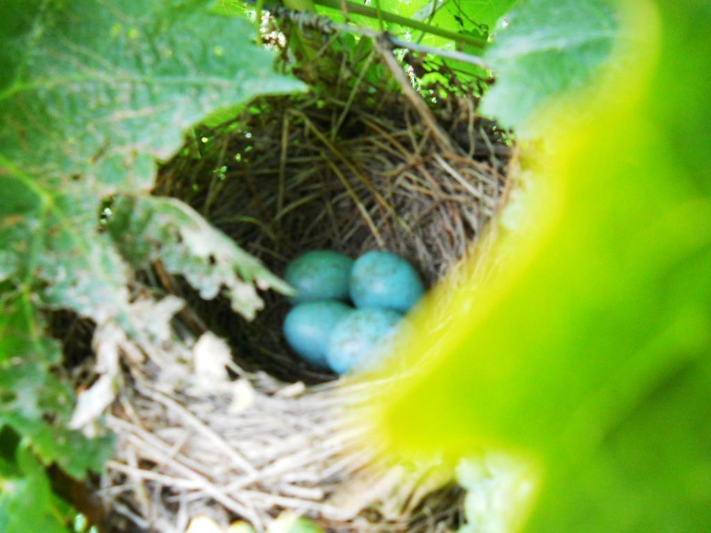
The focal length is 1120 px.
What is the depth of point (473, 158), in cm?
34.9
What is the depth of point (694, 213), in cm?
13.2
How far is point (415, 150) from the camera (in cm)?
36.0
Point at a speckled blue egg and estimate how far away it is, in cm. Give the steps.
Pixel: (360, 338)
Endpoints: (328, 365), (394, 311)
Span in pixels = sqrt((394 - 328)^2 + (365 - 311)^2) = 85 px
Real span ≈ 2.6 cm
Depth = focal length * real span / span in pixels = 1120 * 2.6 / 85 = 34.3 cm
